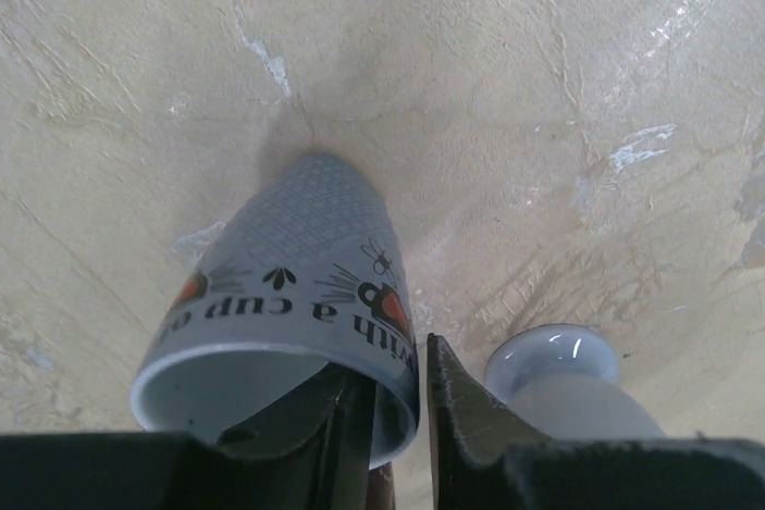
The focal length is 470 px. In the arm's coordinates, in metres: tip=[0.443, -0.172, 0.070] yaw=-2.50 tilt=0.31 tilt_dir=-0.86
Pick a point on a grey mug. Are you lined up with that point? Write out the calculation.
Grey mug: at (284, 294)
Where the gripper would land: (401, 341)
Error right in the picture ≈ -0.023 m
Error up in the picture ≈ 0.039 m
Picture right, in the arm's axes = (cos(yaw), sin(yaw)) = (cos(-2.50), sin(-2.50)) = (-0.801, -0.598)
Picture up, in the arm's axes = (-sin(yaw), cos(yaw)) = (0.598, -0.801)
Move = error right × picture right + error up × picture up = -0.023 × (-0.801, -0.598) + 0.039 × (0.598, -0.801) = (0.042, -0.017) m
Target = tip + move = (0.443, -0.172) + (0.042, -0.017) = (0.485, -0.189) m
Distance to move = √(0.042² + (-0.017)²) = 0.045 m
Lined up (within 0.02 m)? 0.045 ≥ 0.02, so no
